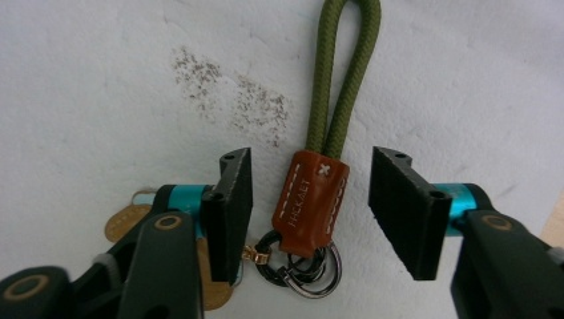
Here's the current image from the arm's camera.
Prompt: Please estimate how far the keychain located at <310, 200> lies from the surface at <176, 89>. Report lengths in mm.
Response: Close to 69 mm.

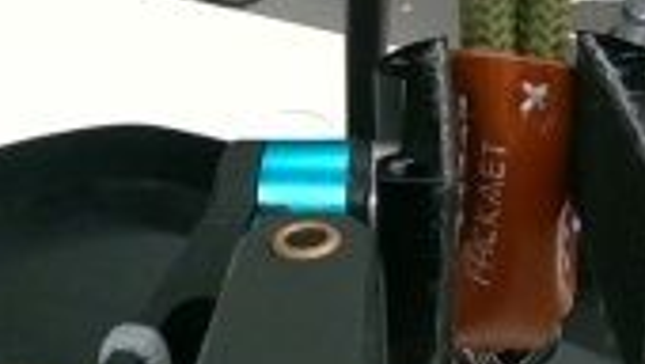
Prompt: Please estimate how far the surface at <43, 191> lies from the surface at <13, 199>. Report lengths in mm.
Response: Close to 10 mm.

